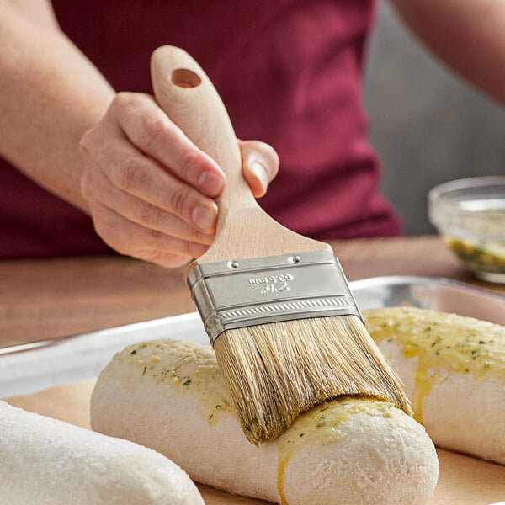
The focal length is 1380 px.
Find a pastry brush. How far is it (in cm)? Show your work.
Location: (268, 285)
Opposite edges: (164, 46), (316, 403)
Size in pixels = √((316 - 164)² + (403 - 46)²) = 388 px
Actual size ≈ 15.9 cm
Distance = focal length × actual size / size in pixels = 1380 × 15.9 / 388 = 56.6 cm
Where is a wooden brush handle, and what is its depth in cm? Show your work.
Location: (225, 150)
Opposite edges: (162, 47), (267, 254)
Size in pixels = √((267 - 162)² + (254 - 47)²) = 232 px
Actual size ≈ 10.8 cm
Distance = focal length × actual size / size in pixels = 1380 × 10.8 / 232 = 64.2 cm
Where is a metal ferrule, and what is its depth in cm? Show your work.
Location: (270, 290)
Opposite edges: (193, 297), (348, 285)
Size in pixels = √((348 - 193)² + (297 - 285)²) = 155 px
Actual size ≈ 6.4 cm
Distance = focal length × actual size / size in pixels = 1380 × 6.4 / 155 = 57.0 cm
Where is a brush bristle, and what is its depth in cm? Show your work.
Location: (300, 369)
Opposite edges: (224, 378), (385, 361)
Size in pixels = √((385 - 224)² + (378 - 361)²) = 162 px
Actual size ≈ 6.5 cm
Distance = focal length × actual size / size in pixels = 1380 × 6.5 / 162 = 55.4 cm
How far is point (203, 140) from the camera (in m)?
0.642
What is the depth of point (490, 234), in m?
0.856
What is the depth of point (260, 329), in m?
0.557
